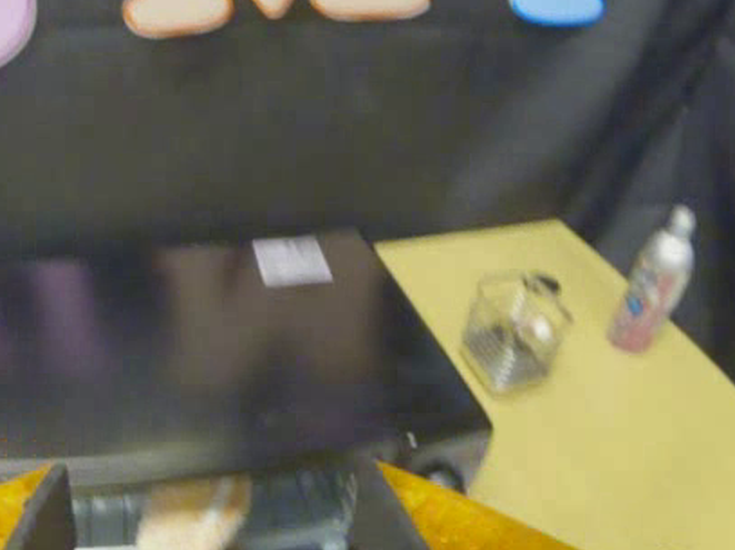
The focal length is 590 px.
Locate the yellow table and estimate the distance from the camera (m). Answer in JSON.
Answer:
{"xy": [641, 460], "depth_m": 0.506}

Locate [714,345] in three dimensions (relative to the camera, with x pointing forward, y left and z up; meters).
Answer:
(1.038, -0.714, -0.165)

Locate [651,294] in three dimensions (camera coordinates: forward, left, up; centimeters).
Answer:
(59.7, -31.5, -2.7)

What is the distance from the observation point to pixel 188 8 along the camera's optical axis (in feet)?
1.79

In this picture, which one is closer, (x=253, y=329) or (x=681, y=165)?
(x=253, y=329)

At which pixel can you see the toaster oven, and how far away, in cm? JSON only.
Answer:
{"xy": [174, 352], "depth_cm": 31.5}

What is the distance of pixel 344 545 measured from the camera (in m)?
0.38

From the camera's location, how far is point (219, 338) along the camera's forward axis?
331mm

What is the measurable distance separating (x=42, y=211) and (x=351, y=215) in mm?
402

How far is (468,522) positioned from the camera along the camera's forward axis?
0.379 feet

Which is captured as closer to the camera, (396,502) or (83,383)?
(396,502)

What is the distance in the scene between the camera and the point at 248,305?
36.0cm

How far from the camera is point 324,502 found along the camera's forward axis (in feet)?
1.32

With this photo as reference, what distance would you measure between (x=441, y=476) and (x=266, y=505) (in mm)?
155

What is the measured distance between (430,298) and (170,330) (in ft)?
1.44

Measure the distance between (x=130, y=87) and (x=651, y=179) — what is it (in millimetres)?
868

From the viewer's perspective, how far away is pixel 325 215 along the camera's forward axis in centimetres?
77.9

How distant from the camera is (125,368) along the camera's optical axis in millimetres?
299

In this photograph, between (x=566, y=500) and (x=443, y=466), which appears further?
(x=566, y=500)
